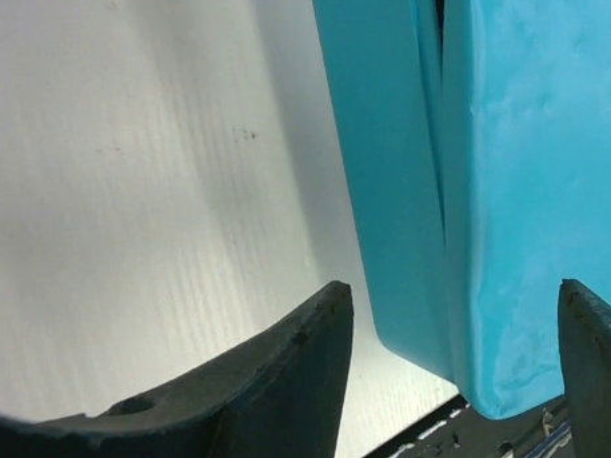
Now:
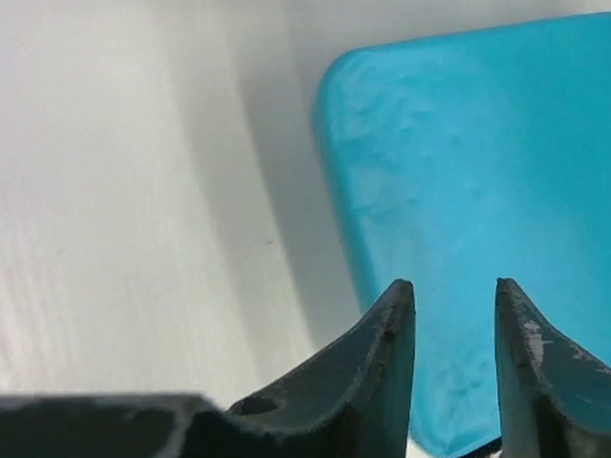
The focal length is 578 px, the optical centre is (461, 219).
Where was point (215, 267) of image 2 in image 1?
[188, 166]
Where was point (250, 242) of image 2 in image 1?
[237, 131]
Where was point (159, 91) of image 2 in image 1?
out of view
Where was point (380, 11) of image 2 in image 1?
out of view
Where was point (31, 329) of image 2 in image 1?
out of view
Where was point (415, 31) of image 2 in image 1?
out of view
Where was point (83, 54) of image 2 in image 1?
out of view
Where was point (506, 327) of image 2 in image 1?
on the gripper
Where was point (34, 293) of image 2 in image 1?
out of view
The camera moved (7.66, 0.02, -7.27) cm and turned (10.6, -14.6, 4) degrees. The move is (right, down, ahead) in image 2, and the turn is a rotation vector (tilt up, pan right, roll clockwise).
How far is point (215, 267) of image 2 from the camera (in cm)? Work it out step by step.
Match in image 1: (188, 166)
Lens distortion: small
Corrected for the turn = (188, 166) rotated by (-10.6, 14.6, -4) degrees = (353, 286)
Parallax in x = 353 - 215 = 138 px
Pixels from centre = 353 - 461 = -108 px
Depth = (focal length * move right - pixels from centre * move ahead) / parallax = (578 * 7.66 - (-108) * (-7.27)) / 138 = (4427.48 - 785.16) / 138 = 3642.32 / 138 = 26.4 cm
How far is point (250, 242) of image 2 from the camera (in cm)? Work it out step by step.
Match in image 1: (237, 131)
Lens distortion: small
Corrected for the turn = (237, 131) rotated by (-10.6, 14.6, -4) degrees = (394, 251)
Parallax in x = 394 - 250 = 144 px
Pixels from centre = 394 - 461 = -67 px
Depth = (focal length * move right - pixels from centre * move ahead) / parallax = (578 * 7.66 - (-67) * (-7.27)) / 144 = (4427.48 - 487.09) / 144 = 3940.39 / 144 = 27.4 cm
